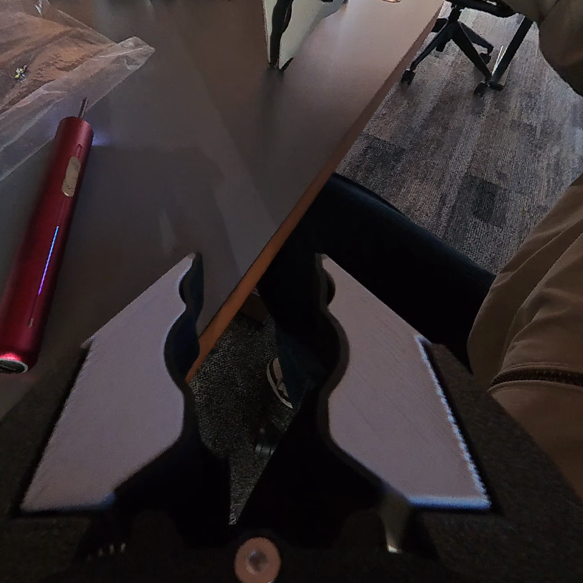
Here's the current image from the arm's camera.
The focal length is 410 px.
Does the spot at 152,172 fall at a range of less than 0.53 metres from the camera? yes
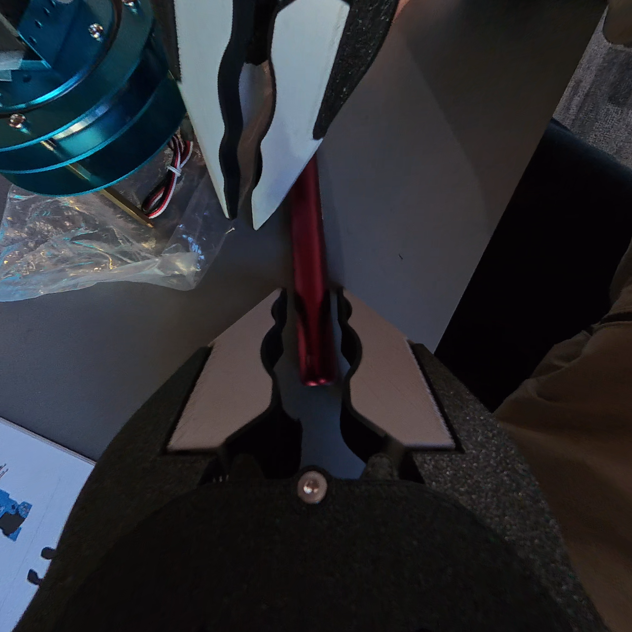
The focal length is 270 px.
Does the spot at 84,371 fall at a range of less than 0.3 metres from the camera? yes
